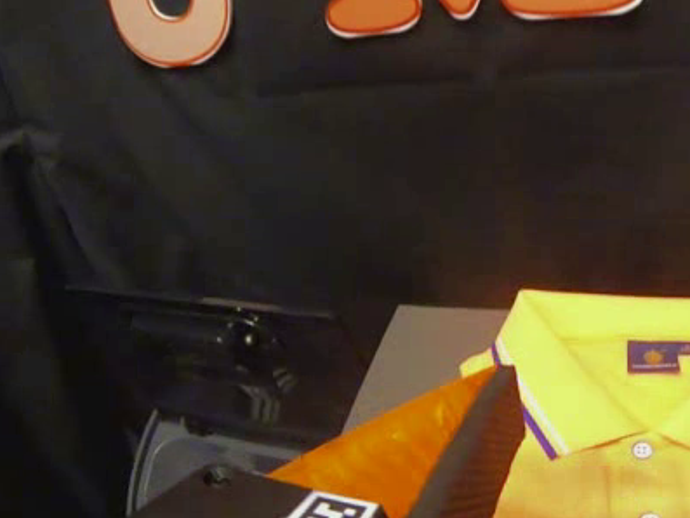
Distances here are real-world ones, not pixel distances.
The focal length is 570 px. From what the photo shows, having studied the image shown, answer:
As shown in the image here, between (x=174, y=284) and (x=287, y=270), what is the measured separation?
0.35m

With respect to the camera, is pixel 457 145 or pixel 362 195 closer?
pixel 457 145

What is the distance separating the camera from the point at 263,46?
72.1 centimetres

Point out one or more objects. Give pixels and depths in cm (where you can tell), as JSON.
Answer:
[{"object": "black cloth wall", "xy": [563, 155], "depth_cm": 65.5}, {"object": "dark machine", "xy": [218, 365]}]

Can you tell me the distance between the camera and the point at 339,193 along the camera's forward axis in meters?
0.84

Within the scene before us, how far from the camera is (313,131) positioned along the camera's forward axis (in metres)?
0.78

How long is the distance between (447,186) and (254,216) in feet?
1.18

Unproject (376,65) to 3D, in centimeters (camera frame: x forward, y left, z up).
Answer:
(67.0, -2.7, 26.5)

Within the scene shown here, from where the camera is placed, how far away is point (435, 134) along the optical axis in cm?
70.7

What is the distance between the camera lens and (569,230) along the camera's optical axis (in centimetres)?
73.4

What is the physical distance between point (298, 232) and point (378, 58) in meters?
0.38

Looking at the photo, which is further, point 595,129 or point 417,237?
point 417,237

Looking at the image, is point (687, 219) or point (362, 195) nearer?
point (687, 219)

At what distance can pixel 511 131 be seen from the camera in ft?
2.16

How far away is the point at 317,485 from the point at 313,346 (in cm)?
40.3

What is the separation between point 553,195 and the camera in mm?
702

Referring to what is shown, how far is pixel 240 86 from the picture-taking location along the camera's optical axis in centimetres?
78.3

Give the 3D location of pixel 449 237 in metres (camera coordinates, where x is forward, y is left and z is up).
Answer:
(0.822, -0.153, 0.037)
